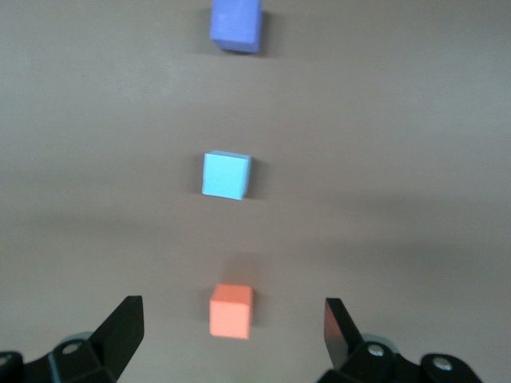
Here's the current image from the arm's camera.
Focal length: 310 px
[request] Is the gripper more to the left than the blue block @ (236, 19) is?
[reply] No.
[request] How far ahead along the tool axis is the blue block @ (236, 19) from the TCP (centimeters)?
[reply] 27.5 centimeters.
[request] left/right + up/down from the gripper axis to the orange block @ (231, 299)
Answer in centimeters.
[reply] Left 2.9 centimeters; down 15.7 centimeters.
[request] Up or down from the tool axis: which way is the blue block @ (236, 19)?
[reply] Up.
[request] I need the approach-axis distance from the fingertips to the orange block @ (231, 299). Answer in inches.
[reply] 13.1 inches.
